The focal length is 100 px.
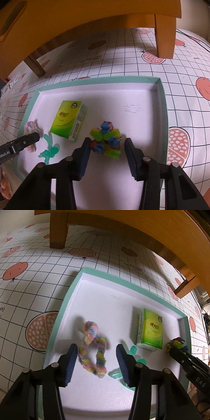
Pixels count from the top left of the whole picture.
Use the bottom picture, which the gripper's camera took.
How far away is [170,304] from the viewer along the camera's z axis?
20.4 cm

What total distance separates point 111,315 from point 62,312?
0.271 feet

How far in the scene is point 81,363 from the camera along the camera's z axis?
0.397 ft

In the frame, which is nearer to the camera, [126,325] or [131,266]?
[126,325]

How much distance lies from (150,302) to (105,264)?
145mm

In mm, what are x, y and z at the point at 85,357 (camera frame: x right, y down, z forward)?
(-25, 56, 122)

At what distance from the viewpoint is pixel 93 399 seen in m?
0.103

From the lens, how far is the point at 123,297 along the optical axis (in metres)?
0.195

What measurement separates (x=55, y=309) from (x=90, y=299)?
0.203 ft

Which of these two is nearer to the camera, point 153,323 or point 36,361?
point 36,361

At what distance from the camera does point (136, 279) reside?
24.4cm

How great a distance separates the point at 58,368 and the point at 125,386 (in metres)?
0.114

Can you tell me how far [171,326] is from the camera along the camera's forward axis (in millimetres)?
215

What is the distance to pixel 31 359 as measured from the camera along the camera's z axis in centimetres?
10.1

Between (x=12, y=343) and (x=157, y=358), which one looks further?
(x=157, y=358)

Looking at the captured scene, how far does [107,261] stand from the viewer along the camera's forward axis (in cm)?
23.8

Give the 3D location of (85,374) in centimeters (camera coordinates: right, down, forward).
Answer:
(-2.6, 8.2, 11.7)

